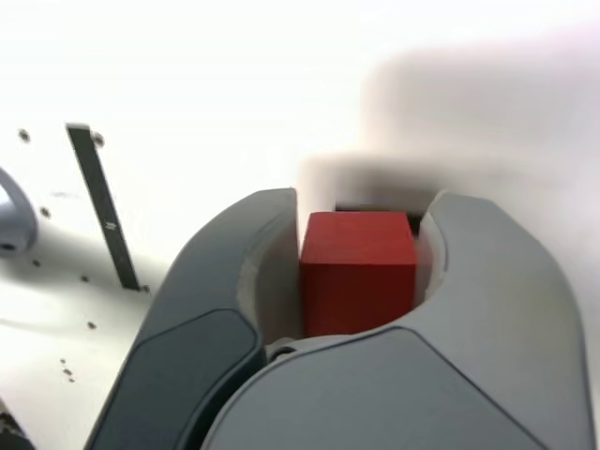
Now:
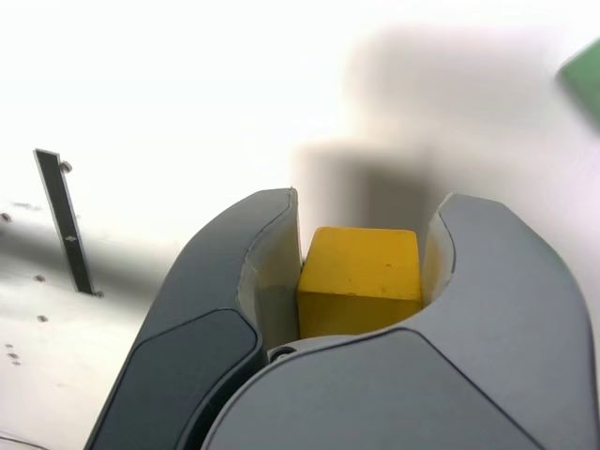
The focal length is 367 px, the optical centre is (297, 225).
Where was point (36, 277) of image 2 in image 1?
[80, 277]
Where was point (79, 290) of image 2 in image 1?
[124, 286]
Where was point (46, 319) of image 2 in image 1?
[95, 325]
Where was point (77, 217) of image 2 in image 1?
[114, 198]
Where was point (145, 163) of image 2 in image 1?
[181, 118]
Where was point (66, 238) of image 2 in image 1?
[106, 226]
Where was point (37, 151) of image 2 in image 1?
[68, 126]
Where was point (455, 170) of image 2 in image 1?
[560, 48]
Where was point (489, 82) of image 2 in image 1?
out of view
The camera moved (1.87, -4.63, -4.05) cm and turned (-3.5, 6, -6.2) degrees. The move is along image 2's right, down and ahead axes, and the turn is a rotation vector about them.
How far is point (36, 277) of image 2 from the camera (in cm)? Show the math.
In image 1: (80, 277)
Lens distortion: small
Corrected for the turn = (80, 277) rotated by (3.5, -6, 6.2) degrees = (22, 230)
Parallax in y = 230 - 277 = -47 px
Pixels from centre = 230 - 225 = 5 px
Depth = (focal length · move down - pixels from centre · move ahead) / parallax = (367 · (-4.63) - 5 · (-4.05)) / (-47) = (-1699.21 - (-20.25)) / (-47) = -1678.96 / (-47) = 35.7 cm
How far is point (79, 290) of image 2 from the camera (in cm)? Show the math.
In image 1: (124, 286)
Lens distortion: small
Corrected for the turn = (124, 286) rotated by (3.5, -6, 6.2) degrees = (71, 244)
Parallax in y = 244 - 290 = -46 px
Pixels from centre = 244 - 225 = 19 px
Depth = (focal length · move down - pixels from centre · move ahead) / parallax = (367 · (-4.63) - 19 · (-4.05)) / (-46) = (-1699.21 - (-76.95)) / (-46) = -1622.26 / (-46) = 35.3 cm
